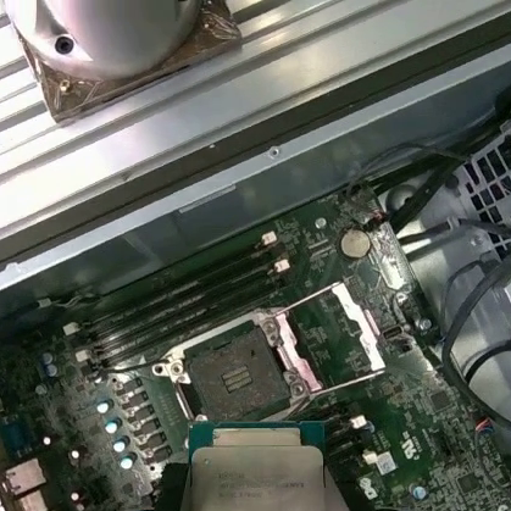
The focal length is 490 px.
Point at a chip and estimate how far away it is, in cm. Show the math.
Location: (238, 383)
Endpoints: (192, 402), (278, 364)
Span in the image = √((278 - 192)² + (402 - 364)²) = 94 px
True span ≈ 6.4 cm
Depth = focal length × true span / span in the image = 490 × 6.4 / 94 = 33.4 cm
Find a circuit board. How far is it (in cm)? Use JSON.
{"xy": [415, 451], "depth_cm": 33.0}
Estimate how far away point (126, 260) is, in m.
0.293
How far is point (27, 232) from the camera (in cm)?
19.4
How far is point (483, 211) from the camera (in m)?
0.338
